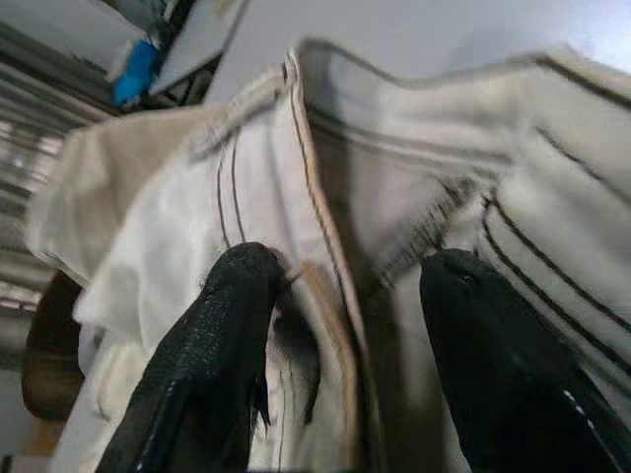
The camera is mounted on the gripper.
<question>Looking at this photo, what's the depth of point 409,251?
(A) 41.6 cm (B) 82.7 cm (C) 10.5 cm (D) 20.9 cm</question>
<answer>C</answer>
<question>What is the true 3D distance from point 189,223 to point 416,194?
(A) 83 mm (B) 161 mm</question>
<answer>A</answer>
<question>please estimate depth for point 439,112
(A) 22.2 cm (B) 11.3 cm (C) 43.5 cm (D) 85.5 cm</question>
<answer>B</answer>
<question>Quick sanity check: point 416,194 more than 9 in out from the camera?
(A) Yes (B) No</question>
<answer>B</answer>
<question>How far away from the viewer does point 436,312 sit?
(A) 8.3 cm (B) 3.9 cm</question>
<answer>A</answer>
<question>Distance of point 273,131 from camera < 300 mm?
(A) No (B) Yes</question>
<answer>B</answer>
